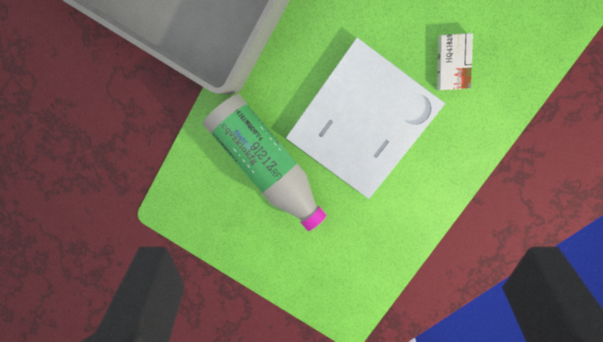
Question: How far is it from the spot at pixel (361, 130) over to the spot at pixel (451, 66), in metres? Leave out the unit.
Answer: 0.119

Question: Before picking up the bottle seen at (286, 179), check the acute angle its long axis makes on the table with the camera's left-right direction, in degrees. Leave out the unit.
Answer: 50

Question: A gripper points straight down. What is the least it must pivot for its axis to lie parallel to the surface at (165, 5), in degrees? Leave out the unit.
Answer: 90

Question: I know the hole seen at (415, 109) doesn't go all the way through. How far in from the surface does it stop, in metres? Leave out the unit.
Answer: 0.005

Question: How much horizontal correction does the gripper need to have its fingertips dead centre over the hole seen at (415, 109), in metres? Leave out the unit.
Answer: 0.097

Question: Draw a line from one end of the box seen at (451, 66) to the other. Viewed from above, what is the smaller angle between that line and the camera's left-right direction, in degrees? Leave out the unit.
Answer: 87

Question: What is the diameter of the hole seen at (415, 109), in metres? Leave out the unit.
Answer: 0.034

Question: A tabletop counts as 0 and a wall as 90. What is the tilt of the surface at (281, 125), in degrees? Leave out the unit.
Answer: 0

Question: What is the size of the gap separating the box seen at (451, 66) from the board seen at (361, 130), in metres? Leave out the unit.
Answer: 0.008

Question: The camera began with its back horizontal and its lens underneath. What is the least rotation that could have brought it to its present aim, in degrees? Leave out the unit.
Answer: 12

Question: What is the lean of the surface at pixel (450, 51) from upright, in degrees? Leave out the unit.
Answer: 90

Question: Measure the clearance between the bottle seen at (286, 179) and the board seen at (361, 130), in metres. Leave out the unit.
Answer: 0.009

